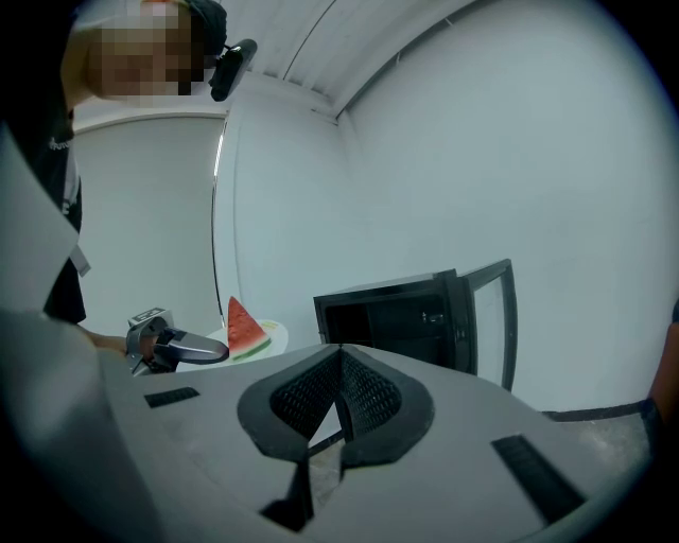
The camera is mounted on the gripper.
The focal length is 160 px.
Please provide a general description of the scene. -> The view shows a plain room with pale walls, where a person whose face is pixelated stands at the left. A wedge of red fruit with a green rind rests on a white plate near a second gripper, and a black box-shaped appliance stands with its door open. Dark, textured gripper jaws occupy the lower foreground.
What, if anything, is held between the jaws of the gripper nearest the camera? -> The gripper nearest the camera does not appear to be holding anything.
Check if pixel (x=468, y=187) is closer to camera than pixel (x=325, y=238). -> yep
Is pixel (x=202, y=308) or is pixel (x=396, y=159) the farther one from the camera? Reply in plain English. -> Given pixel (x=202, y=308) and pixel (x=396, y=159), the farther one from the lens is pixel (x=396, y=159).
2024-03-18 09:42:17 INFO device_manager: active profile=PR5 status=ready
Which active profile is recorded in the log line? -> The active profile recorded in the log line is PR5.
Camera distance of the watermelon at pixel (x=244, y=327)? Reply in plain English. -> Along the camera's viewing axis, the watermelon at pixel (x=244, y=327) is 0.190 metres out.
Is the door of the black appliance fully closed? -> No, the door of the black appliance is standing open.
